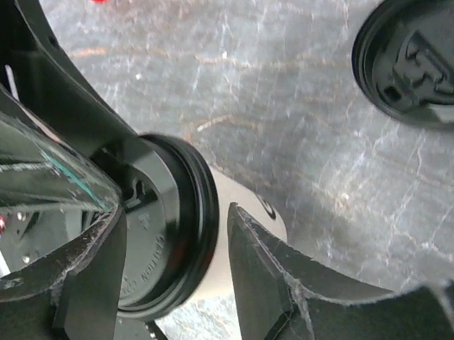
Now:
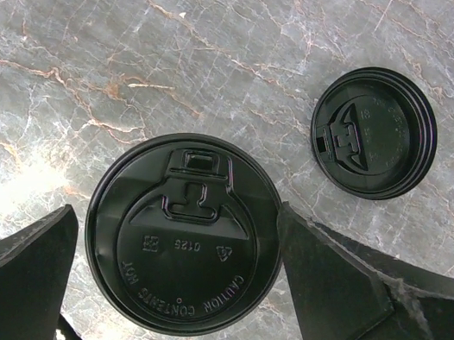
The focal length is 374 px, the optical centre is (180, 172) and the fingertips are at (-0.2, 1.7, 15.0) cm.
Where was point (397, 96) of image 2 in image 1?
out of view
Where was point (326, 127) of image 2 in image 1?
[392, 73]
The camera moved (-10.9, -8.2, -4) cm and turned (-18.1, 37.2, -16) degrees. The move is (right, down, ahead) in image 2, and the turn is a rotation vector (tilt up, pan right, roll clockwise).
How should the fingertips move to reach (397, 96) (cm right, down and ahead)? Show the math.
Same point in image 1: out of view, so can't triangulate
Estimated depth ≈ 27.0 cm
Right of the camera = (x − centre x) × depth / focal length = (397 − 180) × 27.0 / 374 = 15.7 cm
Down from the camera = (y − centre y) × depth / focal length = (96 − 172) × 27.0 / 374 = -5.5 cm
From the fingertips = (right, down, depth) − fingertips = (15.7, -5.5, 27.0) − (-0.2, 1.7, 15.0) = (15.9, -7.2, 12.0) cm
Between the fingers? no
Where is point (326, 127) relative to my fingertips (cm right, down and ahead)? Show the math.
Same point in image 1: (392, 73)
Lens distortion: small
With the camera's turn undone = (392, 73) rotated by (18.1, -37.2, 16) degrees = (173, -14)
Parallax in x = 173 − 326 = -153 px
Pixels from centre = 173 − 180 = -7 px
Depth = (focal length × move right − pixels from centre × move ahead) / parallax = (374 × (-10.9) − (-7) × (-4)) / (-153) = (-4076.6 − 28) / (-153) = -4104.6 / (-153) = 26.8 cm
Right of the camera = (x − centre x) × depth / focal length = (326 − 180) × 26.8 / 374 = 10.5 cm
Down from the camera = (y − centre y) × depth / focal length = (127 − 172) × 26.8 / 374 = -3.2 cm
From the fingertips = (right, down, depth) − fingertips = (10.5, -3.2, 26.8) − (-0.2, 1.7, 15.0) = (10.7, -4.9, 11.8) cm
Between the fingers? no
